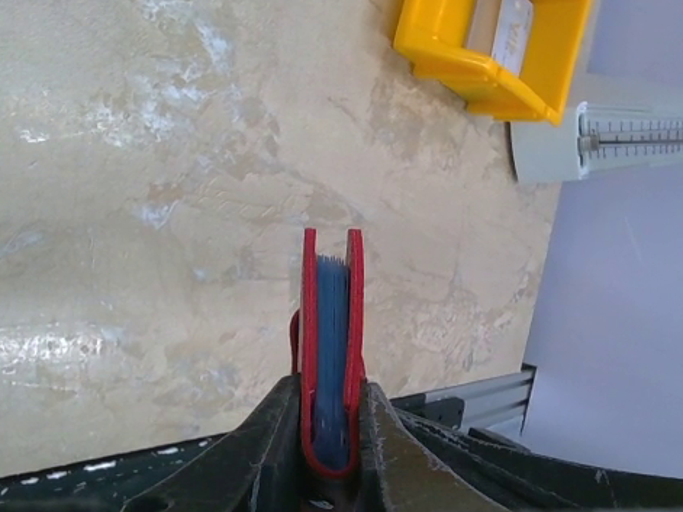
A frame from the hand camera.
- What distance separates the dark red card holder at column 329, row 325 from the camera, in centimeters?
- 14cm
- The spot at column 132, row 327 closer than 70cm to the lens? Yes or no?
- Yes
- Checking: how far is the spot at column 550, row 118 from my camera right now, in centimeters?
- 48cm
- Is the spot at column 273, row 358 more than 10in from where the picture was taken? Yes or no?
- Yes
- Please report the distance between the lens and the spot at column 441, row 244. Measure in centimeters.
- 54cm
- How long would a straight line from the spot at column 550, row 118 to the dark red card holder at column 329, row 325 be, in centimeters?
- 41cm
